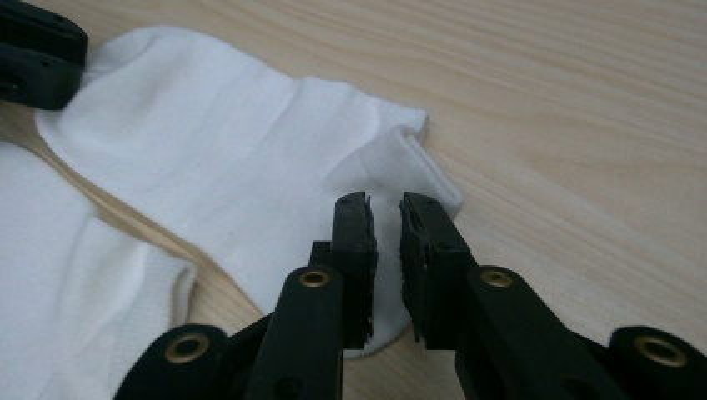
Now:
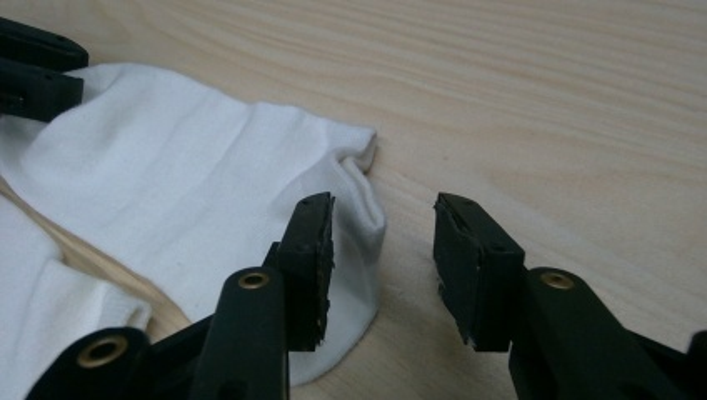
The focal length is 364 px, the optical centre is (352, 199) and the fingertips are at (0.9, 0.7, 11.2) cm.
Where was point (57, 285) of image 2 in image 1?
[99, 245]
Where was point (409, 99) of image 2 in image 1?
[450, 82]
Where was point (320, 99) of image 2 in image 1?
[361, 76]
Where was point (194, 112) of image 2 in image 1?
[237, 82]
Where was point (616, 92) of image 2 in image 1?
[653, 87]
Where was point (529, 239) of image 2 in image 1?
[571, 222]
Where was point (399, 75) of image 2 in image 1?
[440, 58]
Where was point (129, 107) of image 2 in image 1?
[168, 72]
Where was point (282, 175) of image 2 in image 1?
[336, 151]
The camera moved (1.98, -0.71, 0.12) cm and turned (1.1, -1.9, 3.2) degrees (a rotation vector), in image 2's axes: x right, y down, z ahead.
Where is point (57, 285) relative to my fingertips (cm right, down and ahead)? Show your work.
Same point in image 1: (99, 245)
Lens distortion: small
Corrected for the turn = (99, 245) rotated by (-1.1, 1.9, -3.2) degrees = (119, 264)
Parallax in x = 119 - 57 = 62 px
Pixels from centre = 119 - 352 = -233 px
Depth = (focal length · move right - pixels from centre · move ahead) / parallax = (364 · 1.98 - (-233) · 0.12) / 62 = (720.72 - (-27.96)) / 62 = 748.68 / 62 = 12.1 cm
Right of the camera = (x - centre x) · depth / focal length = (57 - 352) · 12.1 / 364 = -9.8 cm
Down from the camera = (y - centre y) · depth / focal length = (285 - 199) · 12.1 / 364 = 2.9 cm
From the fingertips = (right, down, depth) - fingertips = (-9.8, 2.9, 12.1) - (0.9, 0.7, 11.2) = (-10.7, 2.2, 0.9) cm
Between the fingers? no
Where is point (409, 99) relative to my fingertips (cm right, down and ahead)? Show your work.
Same point in image 1: (450, 82)
Lens distortion: small
Corrected for the turn = (450, 82) rotated by (-1.1, 1.9, -3.2) degrees = (456, 83)
Parallax in x = 456 - 409 = 47 px
Pixels from centre = 456 - 352 = 104 px
Depth = (focal length · move right - pixels from centre · move ahead) / parallax = (364 · 1.98 - 104 · 0.12) / 47 = (720.72 - 12.48) / 47 = 708.24 / 47 = 15.1 cm
Right of the camera = (x - centre x) · depth / focal length = (409 - 352) · 15.1 / 364 = 2.4 cm
Down from the camera = (y - centre y) · depth / focal length = (99 - 199) · 15.1 / 364 = -4.1 cm
From the fingertips = (right, down, depth) - fingertips = (2.4, -4.1, 15.1) - (0.9, 0.7, 11.2) = (1.5, -4.8, 3.9) cm
Between the fingers? no
